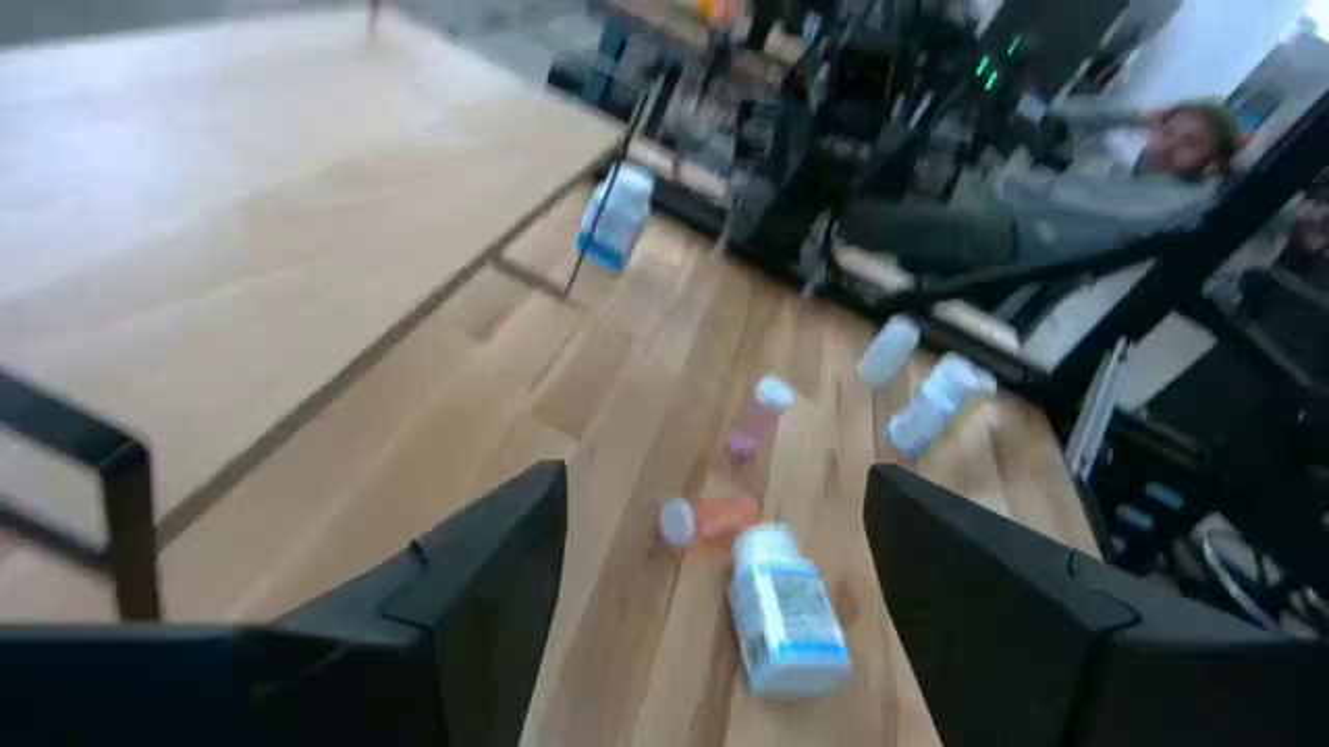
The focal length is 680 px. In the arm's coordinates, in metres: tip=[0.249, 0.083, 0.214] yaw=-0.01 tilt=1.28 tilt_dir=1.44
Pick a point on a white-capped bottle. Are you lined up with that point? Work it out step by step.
White-capped bottle: at (785, 623)
Going straight down, the gripper lands: below the picture
Offset right in the picture ≈ 0.132 m
Offset up in the picture ≈ 0.120 m
Picture right, in the arm's axes = (cos(yaw), sin(yaw)) = (cos(-0.01), sin(-0.01)) = (1.000, -0.010)
Picture up, in the arm's axes = (-sin(yaw), cos(yaw)) = (0.010, 1.000)
Move = offset right · picture right + offset up · picture up = 0.132 · (1.000, -0.010) + 0.120 · (0.010, 1.000) = (0.133, 0.119) m
Target = tip + move = (0.249, 0.083) + (0.133, 0.119) = (0.382, 0.202) m
Length of the move = √(0.133² + 0.119²) = 0.178 m
Lined up (within 0.02 m)? 0.178 ≥ 0.02, so no
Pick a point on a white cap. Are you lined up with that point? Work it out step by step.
White cap: at (675, 511)
Going straight down, the gripper lands: below the picture
Offset right in the picture ≈ 0.079 m
Offset up in the picture ≈ 0.194 m
Picture right, in the arm's axes = (cos(yaw), sin(yaw)) = (cos(-0.01), sin(-0.01)) = (1.000, -0.010)
Picture up, in the arm's axes = (-sin(yaw), cos(yaw)) = (0.010, 1.000)
Move = offset right · picture right + offset up · picture up = 0.079 · (1.000, -0.010) + 0.194 · (0.010, 1.000) = (0.081, 0.193) m
Target = tip + move = (0.249, 0.083) + (0.081, 0.193) = (0.330, 0.276) m
Length of the move = √(0.081² + 0.193²) = 0.209 m
Lined up (within 0.02 m)? 0.209 ≥ 0.02, so no
